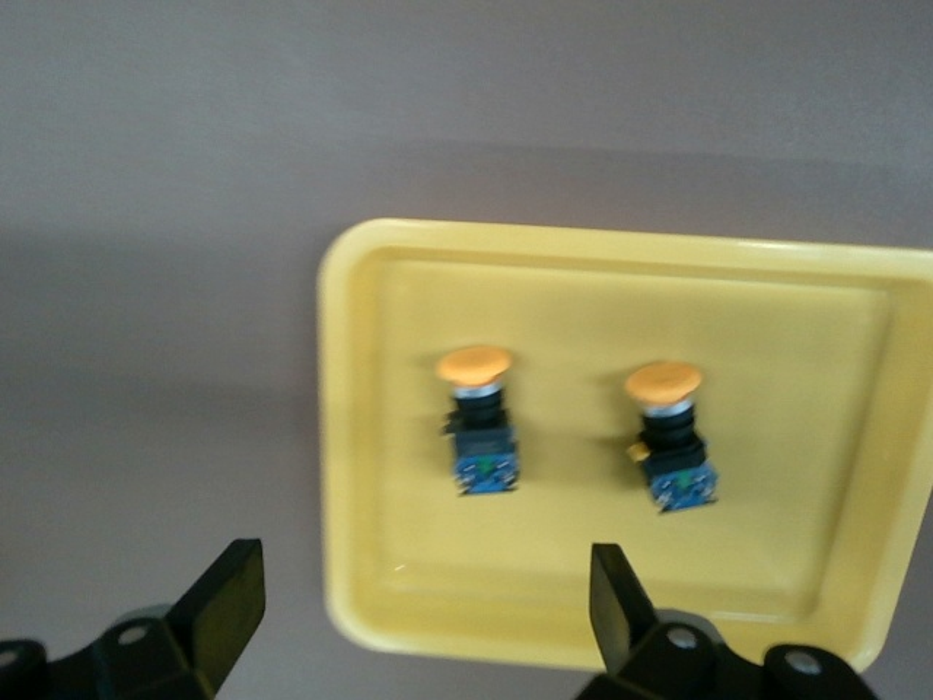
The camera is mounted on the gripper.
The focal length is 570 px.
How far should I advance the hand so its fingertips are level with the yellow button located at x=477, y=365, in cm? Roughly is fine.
14 centimetres
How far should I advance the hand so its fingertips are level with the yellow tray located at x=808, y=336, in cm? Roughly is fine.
15 centimetres
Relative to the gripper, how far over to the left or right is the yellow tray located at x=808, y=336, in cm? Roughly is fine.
Right 20 centimetres
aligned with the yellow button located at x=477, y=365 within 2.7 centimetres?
No
